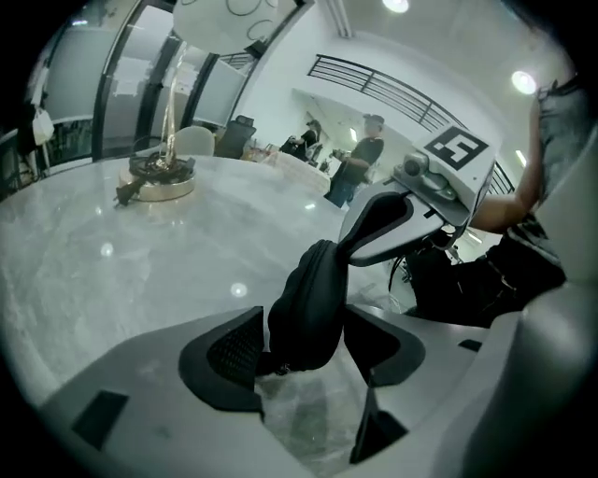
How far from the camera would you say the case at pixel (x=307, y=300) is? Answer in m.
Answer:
0.103 m
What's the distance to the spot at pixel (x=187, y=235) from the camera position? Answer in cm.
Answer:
15.0 cm
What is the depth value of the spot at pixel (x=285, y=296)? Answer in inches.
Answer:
4.4 in
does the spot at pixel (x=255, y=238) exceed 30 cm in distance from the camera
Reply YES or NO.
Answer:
NO
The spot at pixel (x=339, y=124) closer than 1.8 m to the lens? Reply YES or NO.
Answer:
NO
